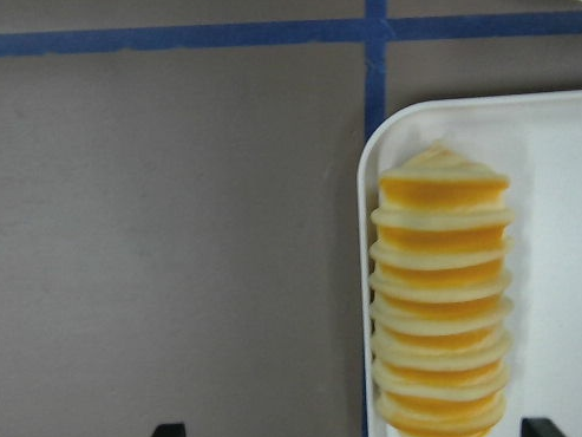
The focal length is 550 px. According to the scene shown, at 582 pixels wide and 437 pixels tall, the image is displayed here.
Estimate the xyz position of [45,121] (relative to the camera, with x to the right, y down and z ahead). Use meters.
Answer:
(-0.118, -0.047, 0.269)

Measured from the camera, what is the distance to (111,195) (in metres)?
0.278

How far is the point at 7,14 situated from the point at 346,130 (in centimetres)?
16.4

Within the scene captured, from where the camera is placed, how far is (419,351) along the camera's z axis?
252 mm

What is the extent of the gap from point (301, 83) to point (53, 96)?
0.118m

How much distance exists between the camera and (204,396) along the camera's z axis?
12.21 inches

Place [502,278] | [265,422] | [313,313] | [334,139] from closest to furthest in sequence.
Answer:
[502,278], [334,139], [313,313], [265,422]

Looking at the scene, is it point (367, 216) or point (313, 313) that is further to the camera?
point (313, 313)

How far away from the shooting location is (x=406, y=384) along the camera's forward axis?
25.9 centimetres

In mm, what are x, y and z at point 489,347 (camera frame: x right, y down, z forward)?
(92, 60, 251)

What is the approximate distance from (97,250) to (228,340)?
84 millimetres

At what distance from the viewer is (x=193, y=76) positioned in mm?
260

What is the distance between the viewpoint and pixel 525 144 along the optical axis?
26.1 cm

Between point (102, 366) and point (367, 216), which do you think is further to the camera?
point (102, 366)

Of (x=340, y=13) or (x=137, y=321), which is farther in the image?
(x=137, y=321)

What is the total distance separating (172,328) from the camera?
0.979ft

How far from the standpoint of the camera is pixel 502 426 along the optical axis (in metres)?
0.307

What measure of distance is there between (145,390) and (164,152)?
13.6cm

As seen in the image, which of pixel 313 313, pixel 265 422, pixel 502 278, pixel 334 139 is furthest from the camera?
pixel 265 422

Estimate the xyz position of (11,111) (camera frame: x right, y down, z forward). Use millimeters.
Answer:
(-134, -51, 269)

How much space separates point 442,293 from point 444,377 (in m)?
0.044

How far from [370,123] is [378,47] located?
34mm

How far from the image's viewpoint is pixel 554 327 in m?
0.288
